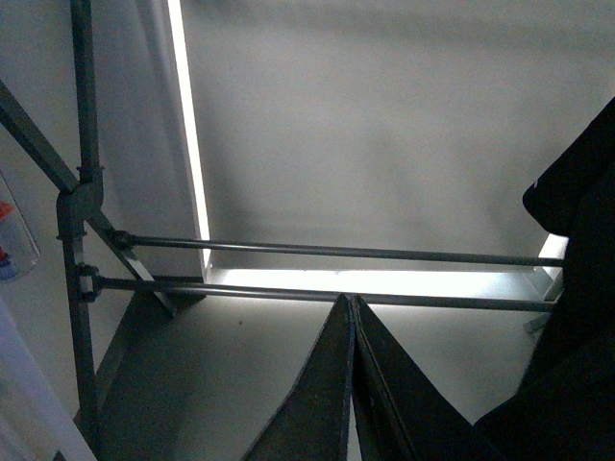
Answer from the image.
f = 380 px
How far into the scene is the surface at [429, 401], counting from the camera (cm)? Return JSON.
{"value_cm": 6.5}

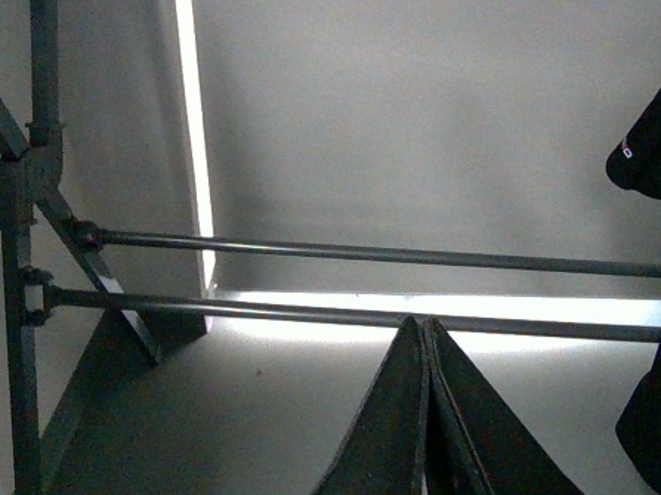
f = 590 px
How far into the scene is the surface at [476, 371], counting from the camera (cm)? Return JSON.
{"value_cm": 8.5}

